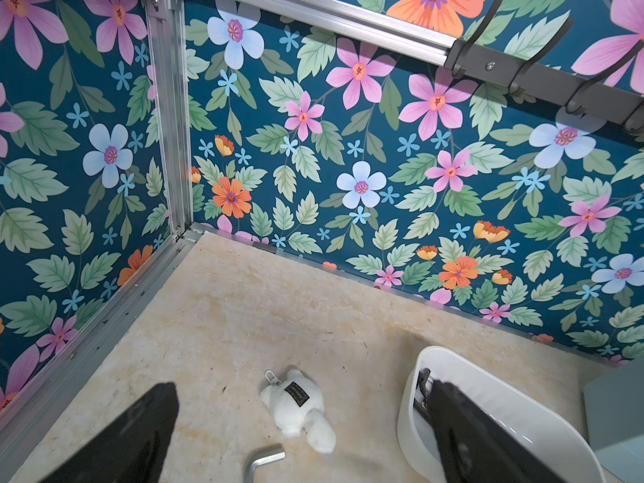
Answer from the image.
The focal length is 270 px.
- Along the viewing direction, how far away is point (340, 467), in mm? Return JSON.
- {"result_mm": 336}
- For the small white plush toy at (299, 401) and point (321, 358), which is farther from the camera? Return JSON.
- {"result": "point (321, 358)"}
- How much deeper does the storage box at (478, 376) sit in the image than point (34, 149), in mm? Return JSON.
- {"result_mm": 138}
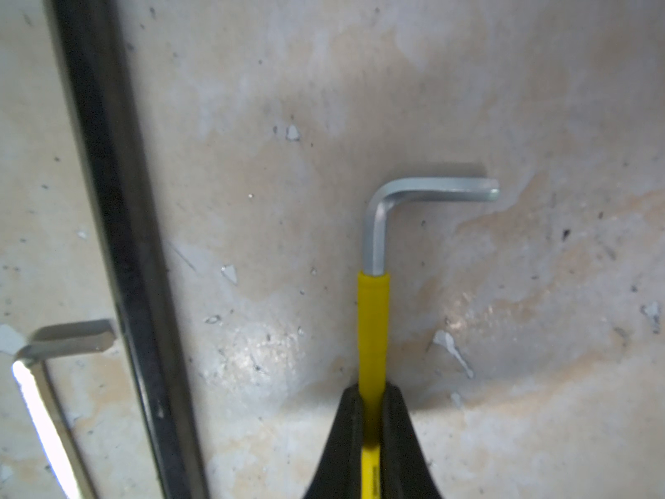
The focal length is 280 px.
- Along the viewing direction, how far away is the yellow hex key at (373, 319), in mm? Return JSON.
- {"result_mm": 77}
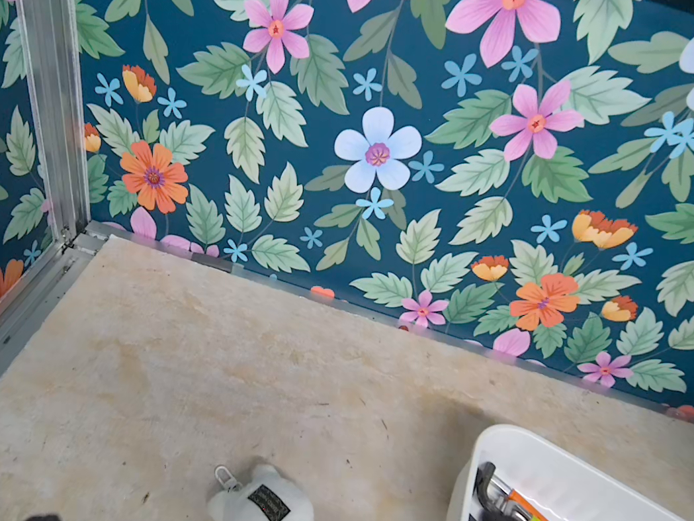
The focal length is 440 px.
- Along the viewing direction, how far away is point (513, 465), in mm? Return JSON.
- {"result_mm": 436}
